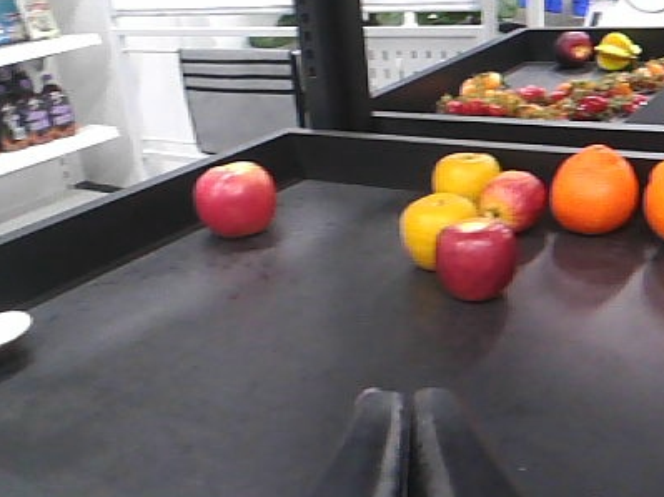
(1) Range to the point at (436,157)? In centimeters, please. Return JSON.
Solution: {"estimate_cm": 106.2}
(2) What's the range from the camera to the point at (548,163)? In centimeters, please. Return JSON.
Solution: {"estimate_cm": 96.3}
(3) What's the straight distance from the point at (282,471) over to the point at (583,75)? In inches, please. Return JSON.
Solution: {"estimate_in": 55.2}
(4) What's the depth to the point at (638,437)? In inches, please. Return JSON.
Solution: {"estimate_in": 21.7}
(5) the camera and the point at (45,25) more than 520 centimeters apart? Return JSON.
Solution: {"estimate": false}
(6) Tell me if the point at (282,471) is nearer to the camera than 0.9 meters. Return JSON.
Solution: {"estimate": true}
